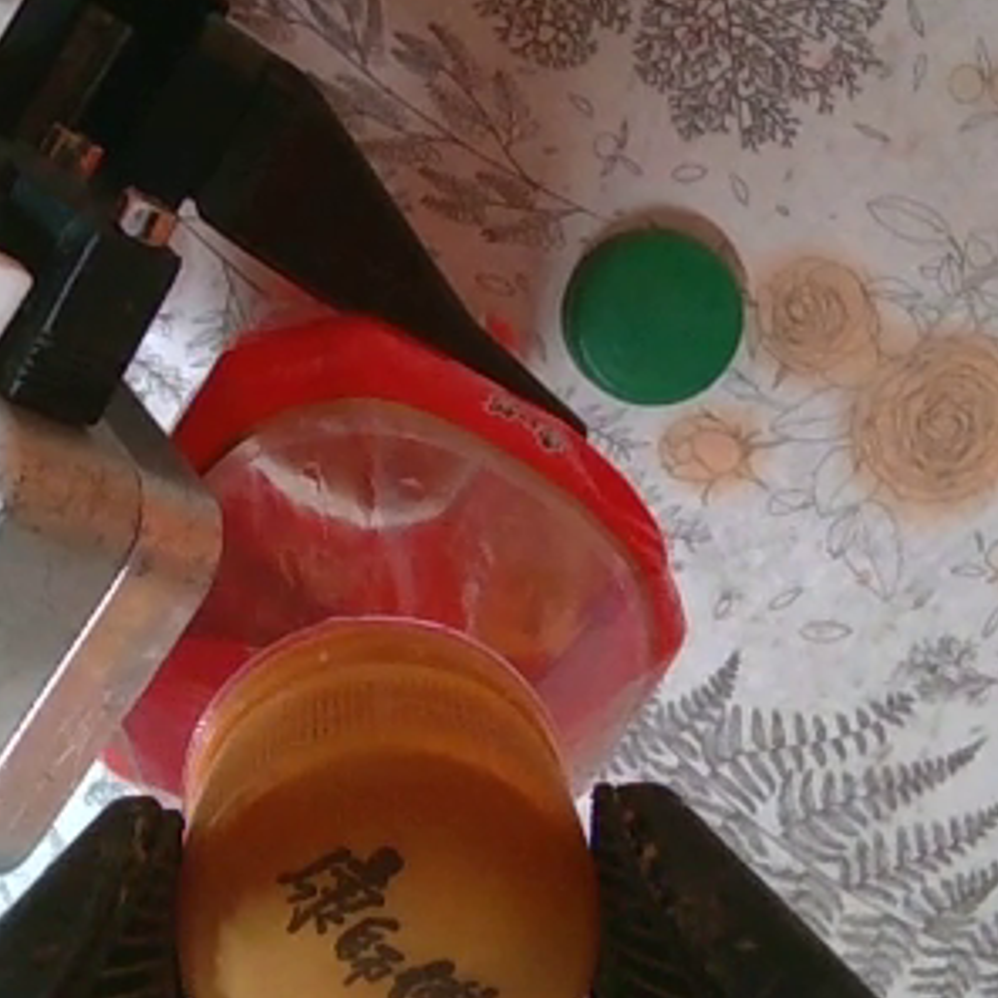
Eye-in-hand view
> Which way would a fan aimed from the green cap at (x=652, y=315) at the red bottle at (x=443, y=520) push the air, right or left as seen by the camera?
left
> If the green cap at (x=652, y=315) and the orange cap at (x=382, y=895) traded places, would the orange cap at (x=382, y=895) then be on the right or left of the green cap at (x=652, y=315) in the photo?
right
> If each object's y is its pixel distance from the top edge of the image, which is farther from zero, the orange cap at (x=382, y=895) or the red bottle at (x=443, y=520)?
the orange cap
> If the rule is 'grab the red bottle at (x=443, y=520) unless it is farther from the camera than the orange cap at (x=382, y=895)', should the red bottle at (x=443, y=520) be grabbed?
no
